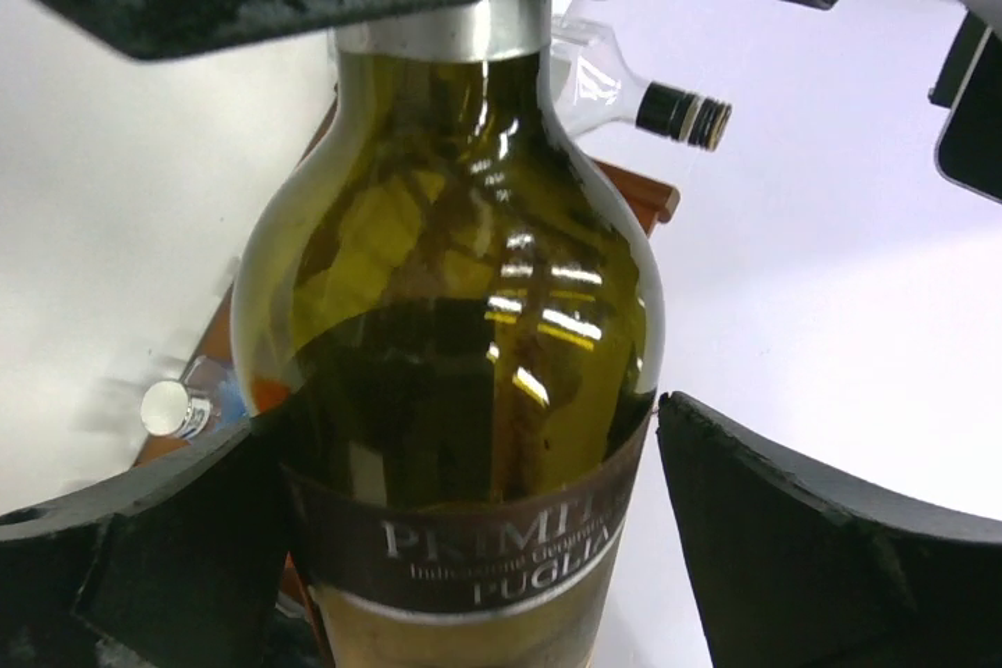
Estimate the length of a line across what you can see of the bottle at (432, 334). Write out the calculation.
True size: about 7.5 cm
Endpoints: (231, 334), (663, 334)
Apparent size = 663 - 231 = 432 px
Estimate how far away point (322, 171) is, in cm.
8.8
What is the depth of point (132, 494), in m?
0.08
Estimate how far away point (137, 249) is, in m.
0.36
